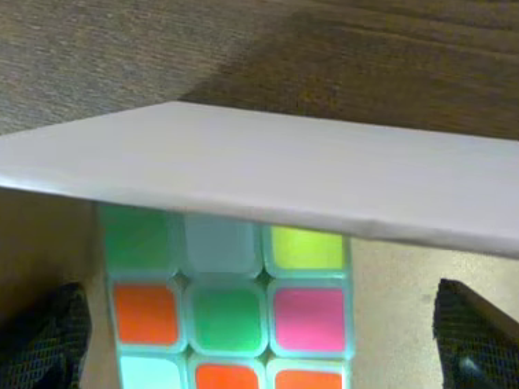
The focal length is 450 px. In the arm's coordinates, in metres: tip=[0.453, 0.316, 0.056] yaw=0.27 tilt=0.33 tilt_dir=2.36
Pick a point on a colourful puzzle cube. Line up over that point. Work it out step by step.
Colourful puzzle cube: at (224, 305)
Where the gripper would land: (254, 293)
Error right in the image ≈ -0.006 m
Error up in the image ≈ -0.003 m
Image right, in the arm's axes = (cos(yaw), sin(yaw)) = (cos(0.27), sin(0.27)) = (0.964, 0.267)
Image up, in the arm's axes = (-sin(yaw), cos(yaw)) = (-0.267, 0.964)
Move = error right × image right + error up × image up = -0.006 × (0.964, 0.267) + (-0.003) × (-0.267, 0.964) = (-0.005, -0.004) m
New position = tip + move = (0.453, 0.316) + (-0.005, -0.004) = (0.448, 0.312) m
Length of the move = √((-0.005)² + (-0.004)²) = 0.006 m
Lined up to begin with (within 0.02 m)? 0.006 < 0.02, so yes
